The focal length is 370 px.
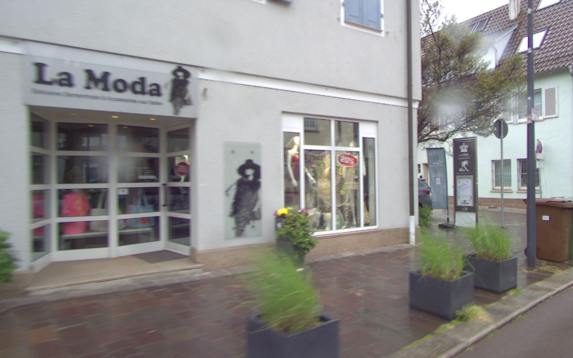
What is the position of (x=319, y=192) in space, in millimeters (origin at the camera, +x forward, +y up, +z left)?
(7762, -265, -697)

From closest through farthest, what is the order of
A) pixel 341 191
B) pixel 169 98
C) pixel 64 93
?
1. pixel 64 93
2. pixel 169 98
3. pixel 341 191

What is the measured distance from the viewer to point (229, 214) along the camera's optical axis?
5.90m

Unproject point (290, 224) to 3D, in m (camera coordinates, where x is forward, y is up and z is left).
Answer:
(5.69, -0.67, -0.06)

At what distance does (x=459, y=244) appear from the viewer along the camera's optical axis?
19.7 m

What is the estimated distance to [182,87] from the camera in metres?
5.49

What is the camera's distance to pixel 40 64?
4.68m

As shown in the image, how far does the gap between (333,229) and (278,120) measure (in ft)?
7.43

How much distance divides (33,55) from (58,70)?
293 mm

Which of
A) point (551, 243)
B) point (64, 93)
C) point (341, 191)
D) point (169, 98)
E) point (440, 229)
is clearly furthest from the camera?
point (440, 229)

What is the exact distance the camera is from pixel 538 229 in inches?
256

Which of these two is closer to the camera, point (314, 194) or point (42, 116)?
point (42, 116)

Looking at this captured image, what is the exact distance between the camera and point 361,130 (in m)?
7.41

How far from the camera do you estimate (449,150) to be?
11193 mm

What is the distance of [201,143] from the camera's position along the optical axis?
18.7 feet

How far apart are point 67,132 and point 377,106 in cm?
1006

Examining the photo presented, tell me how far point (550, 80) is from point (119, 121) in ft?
58.3

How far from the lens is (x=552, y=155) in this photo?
15.9 metres

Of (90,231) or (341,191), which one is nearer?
(90,231)

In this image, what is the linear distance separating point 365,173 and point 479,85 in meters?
5.46

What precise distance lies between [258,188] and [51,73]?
3.19 meters

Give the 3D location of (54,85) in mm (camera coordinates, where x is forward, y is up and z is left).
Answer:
(4730, 1133, 2909)

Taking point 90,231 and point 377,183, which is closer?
point 90,231
